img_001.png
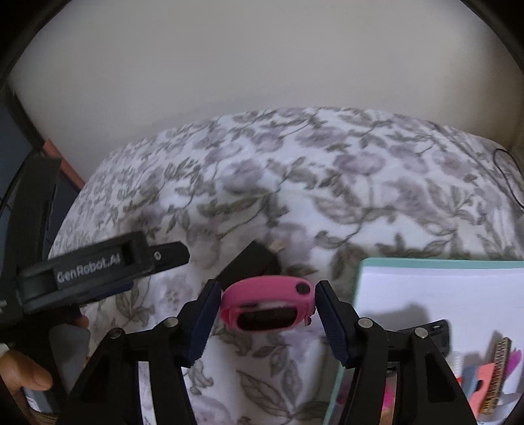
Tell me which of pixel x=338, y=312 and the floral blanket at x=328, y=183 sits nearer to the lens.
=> Pixel x=338, y=312.
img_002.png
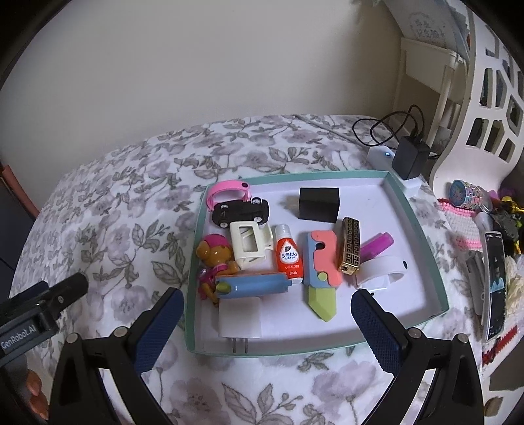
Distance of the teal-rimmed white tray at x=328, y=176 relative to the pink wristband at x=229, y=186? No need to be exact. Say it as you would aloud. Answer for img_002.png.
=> Six inches.
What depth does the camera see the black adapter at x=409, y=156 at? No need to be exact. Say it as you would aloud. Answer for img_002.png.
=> Nine inches.
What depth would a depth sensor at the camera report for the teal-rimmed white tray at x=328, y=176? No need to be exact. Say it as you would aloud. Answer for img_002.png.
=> Eleven inches.
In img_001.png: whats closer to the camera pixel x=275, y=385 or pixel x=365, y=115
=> Pixel x=275, y=385.
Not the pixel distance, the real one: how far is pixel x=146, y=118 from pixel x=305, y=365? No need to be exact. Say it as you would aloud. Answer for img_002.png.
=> Twenty-eight inches.
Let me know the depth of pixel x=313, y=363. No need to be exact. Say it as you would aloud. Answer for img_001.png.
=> Five inches.
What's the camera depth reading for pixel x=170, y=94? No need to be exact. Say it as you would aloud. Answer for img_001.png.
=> Fifteen inches.
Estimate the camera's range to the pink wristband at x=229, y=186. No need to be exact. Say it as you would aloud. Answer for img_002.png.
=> Ten inches.
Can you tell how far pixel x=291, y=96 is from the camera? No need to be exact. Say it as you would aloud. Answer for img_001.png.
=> Thirteen inches.
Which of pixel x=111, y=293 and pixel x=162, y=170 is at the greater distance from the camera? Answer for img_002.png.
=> Pixel x=162, y=170.
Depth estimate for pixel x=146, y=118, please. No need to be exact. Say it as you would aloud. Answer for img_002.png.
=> Nineteen inches.
